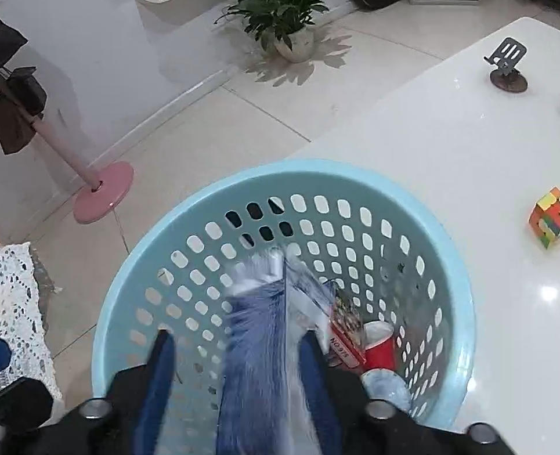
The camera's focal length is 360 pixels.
### What distance is point (401, 225) from the camera at in centimeters?
24.2 cm.

### Is the camera more than 31 cm away from the white table at (502, 169)?
Yes.

### Is the phone stand at (509, 68) further back in the scene than point (173, 39)?
No.

### Tell me the distance from the camera to the pink coat stand at (101, 192). (Unit: centimeters)
154.9 cm.

### If you measured from the camera, would point (534, 264) or point (183, 392) be closer?
Point (183, 392).

